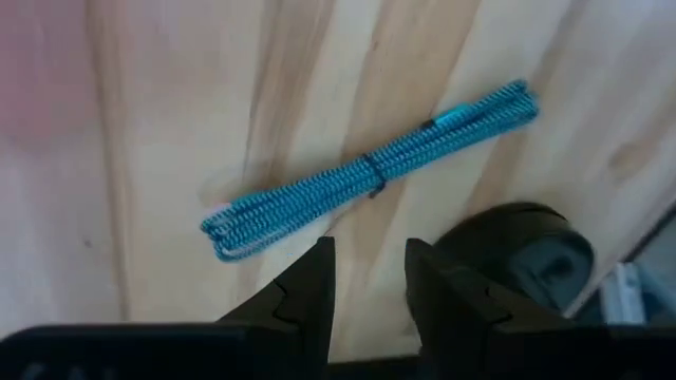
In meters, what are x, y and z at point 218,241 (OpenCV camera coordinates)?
(-0.056, 0.022, 0.154)

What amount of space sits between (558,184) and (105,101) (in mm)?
254

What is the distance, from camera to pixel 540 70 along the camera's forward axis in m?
0.172

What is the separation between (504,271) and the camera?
210mm

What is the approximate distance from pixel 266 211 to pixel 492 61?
0.128 meters

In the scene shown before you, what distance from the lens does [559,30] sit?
162 millimetres

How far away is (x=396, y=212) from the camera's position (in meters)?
0.201

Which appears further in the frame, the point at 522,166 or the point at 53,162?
the point at 522,166

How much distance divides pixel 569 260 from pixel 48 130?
28.1 centimetres

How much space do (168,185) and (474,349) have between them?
0.142m

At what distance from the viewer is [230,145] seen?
0.500 feet

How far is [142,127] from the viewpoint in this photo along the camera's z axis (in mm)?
138

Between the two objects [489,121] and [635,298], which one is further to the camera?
[635,298]

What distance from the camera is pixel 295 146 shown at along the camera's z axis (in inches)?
6.33

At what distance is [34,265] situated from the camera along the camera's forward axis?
0.524 feet

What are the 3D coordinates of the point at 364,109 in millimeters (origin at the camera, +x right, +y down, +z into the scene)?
(11, -39, 160)

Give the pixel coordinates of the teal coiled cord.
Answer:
(369, 173)

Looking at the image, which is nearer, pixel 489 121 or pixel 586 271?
pixel 489 121
